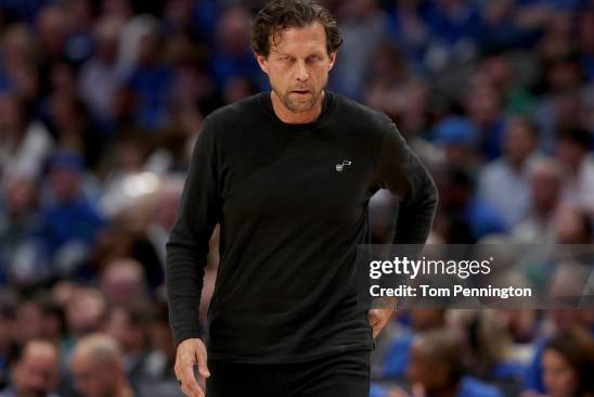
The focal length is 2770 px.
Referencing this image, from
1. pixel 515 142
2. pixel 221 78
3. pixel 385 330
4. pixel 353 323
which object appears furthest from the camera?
pixel 221 78

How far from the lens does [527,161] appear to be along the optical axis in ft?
58.2

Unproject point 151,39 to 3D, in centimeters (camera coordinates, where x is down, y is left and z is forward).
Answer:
(-130, 119, 2263)

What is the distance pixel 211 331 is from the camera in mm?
7476

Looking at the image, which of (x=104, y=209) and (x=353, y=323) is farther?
(x=104, y=209)

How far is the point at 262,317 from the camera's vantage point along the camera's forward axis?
7328mm

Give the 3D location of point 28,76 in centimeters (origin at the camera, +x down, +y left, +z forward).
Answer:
(-101, 221, 2288)

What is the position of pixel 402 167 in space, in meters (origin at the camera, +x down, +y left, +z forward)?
(-0.08, -0.29, 7.61)

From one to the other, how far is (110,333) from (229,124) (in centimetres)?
774

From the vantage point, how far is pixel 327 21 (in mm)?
7364

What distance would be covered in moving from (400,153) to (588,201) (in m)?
9.44

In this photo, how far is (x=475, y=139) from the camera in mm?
18532

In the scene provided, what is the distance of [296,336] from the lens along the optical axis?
7.27 meters

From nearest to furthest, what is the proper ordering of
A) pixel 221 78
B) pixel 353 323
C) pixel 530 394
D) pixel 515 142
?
pixel 353 323 < pixel 530 394 < pixel 515 142 < pixel 221 78

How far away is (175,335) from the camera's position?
7.31 metres

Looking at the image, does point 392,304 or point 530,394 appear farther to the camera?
point 530,394

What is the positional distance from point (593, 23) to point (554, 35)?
49cm

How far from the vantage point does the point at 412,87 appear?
19861 millimetres

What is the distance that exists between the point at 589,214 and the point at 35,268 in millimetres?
5127

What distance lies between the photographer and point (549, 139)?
1880 cm

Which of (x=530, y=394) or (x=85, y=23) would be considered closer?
(x=530, y=394)

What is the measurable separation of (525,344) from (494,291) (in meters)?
5.90

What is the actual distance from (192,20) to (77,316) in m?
8.01
